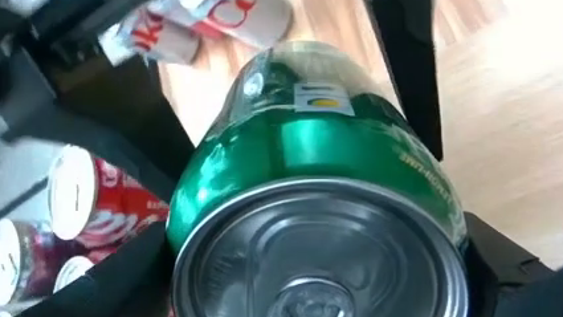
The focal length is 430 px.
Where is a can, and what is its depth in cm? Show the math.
Pixel: (321, 243)
Opposite edges: (166, 228), (464, 217)
Span in pixels = √((464 - 166)² + (228 - 217)²) = 298 px
Real span ≈ 5.7 cm
Depth = focal length × real span / span in pixels = 430 × 5.7 / 298 = 8.2 cm
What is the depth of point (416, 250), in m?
0.075
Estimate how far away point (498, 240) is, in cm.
8.2
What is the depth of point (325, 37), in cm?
45.6
